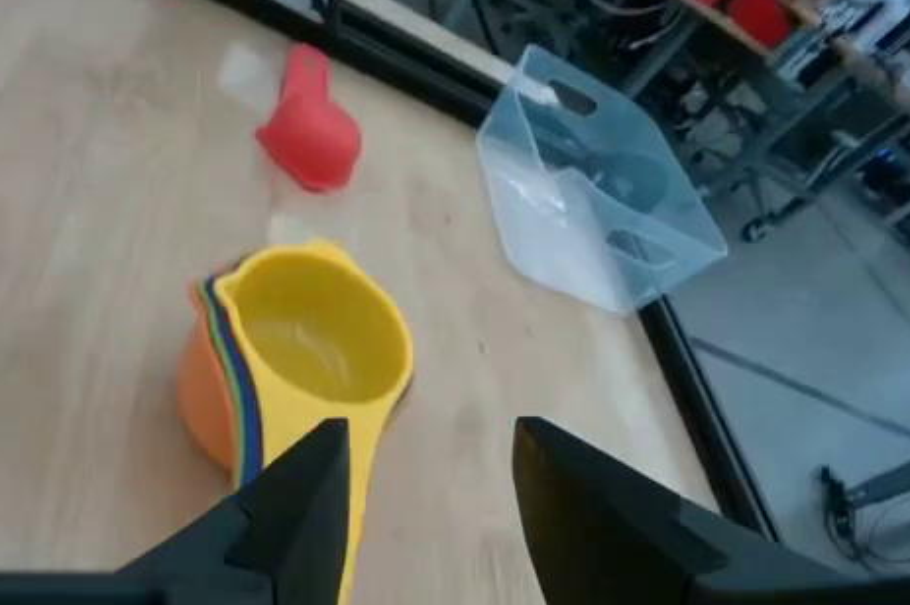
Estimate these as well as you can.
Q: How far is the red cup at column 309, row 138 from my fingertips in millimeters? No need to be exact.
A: about 290 mm
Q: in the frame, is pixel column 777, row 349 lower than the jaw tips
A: no
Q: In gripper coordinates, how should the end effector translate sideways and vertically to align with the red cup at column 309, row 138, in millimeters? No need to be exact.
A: 44 mm to the left and 32 mm up
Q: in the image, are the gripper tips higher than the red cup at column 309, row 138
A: no
